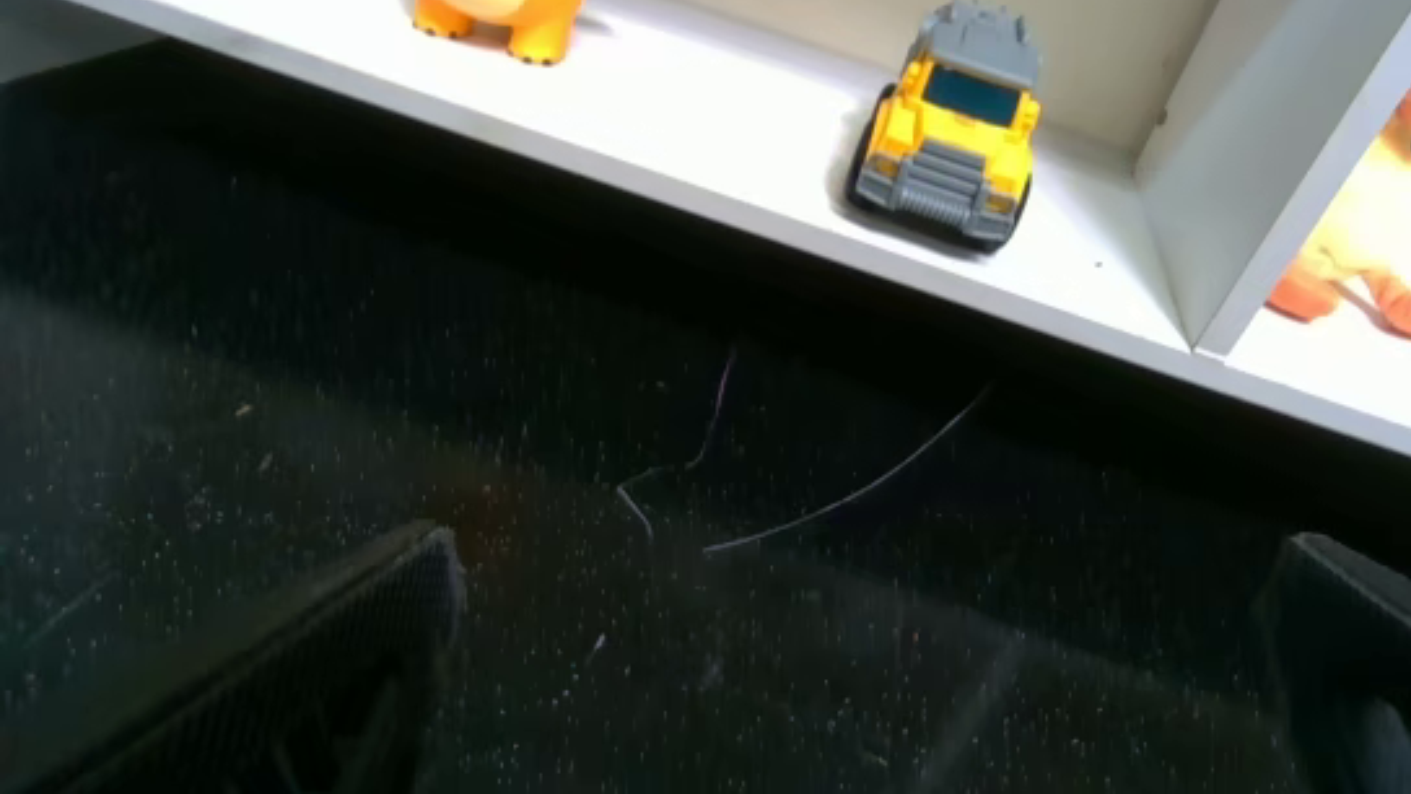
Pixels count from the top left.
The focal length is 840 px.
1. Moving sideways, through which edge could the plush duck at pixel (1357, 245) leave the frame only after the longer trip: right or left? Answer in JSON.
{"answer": "left"}
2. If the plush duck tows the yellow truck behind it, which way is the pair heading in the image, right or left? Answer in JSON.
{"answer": "right"}
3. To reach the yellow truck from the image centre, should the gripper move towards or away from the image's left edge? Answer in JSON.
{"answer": "away from"}
